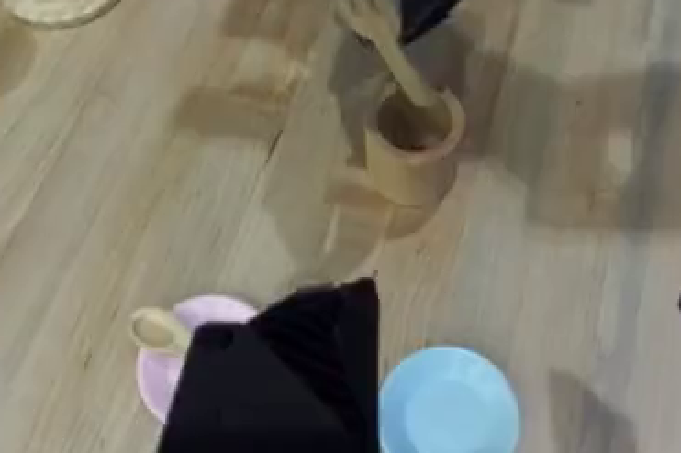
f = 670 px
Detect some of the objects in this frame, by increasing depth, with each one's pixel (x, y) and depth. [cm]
1. pink plate: [158, 373], 37.8 cm
2. wooden spoon: [153, 329], 38.2 cm
3. wooden cup: [410, 151], 42.7 cm

